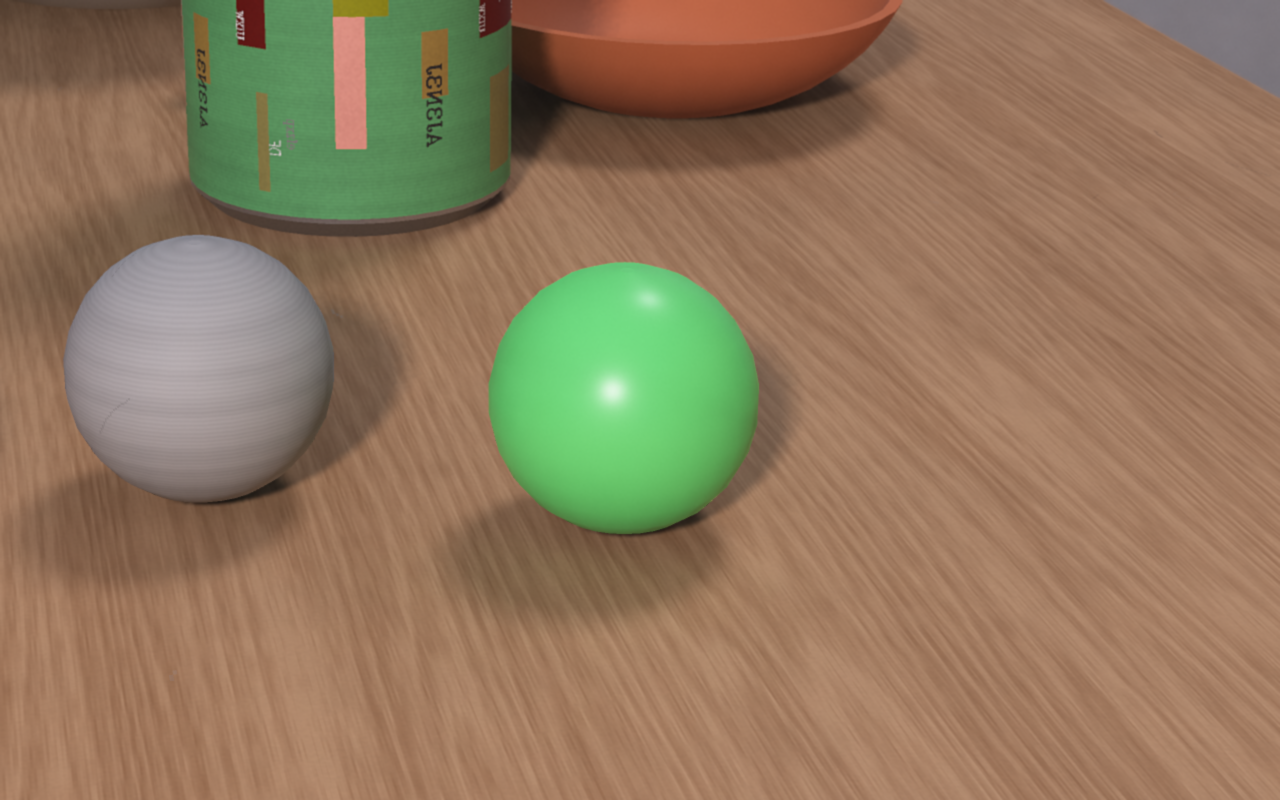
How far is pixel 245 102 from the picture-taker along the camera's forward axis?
18.71 inches

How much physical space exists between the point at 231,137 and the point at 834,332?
126 millimetres

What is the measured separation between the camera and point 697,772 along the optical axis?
304 millimetres

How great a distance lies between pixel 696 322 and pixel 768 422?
0.198ft

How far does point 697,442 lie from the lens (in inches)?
13.64

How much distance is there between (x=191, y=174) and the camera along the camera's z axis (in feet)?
1.64

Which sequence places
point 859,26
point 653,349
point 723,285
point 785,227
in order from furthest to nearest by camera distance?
1. point 859,26
2. point 785,227
3. point 723,285
4. point 653,349

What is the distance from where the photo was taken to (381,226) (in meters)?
0.48

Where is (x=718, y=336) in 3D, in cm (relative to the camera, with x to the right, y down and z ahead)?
(1.1, -0.9, 35.0)

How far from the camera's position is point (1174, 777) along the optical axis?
1.005 ft

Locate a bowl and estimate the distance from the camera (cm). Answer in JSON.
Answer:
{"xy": [689, 65], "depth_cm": 53.5}

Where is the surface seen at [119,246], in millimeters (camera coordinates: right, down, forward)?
(-101, -30, 477)

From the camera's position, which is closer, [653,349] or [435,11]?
[653,349]

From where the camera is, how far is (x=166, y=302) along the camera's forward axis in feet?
1.15

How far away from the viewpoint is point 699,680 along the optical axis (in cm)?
32.6

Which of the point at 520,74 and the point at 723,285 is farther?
the point at 520,74

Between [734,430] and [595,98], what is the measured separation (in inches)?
8.56

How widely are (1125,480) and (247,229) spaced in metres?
0.19
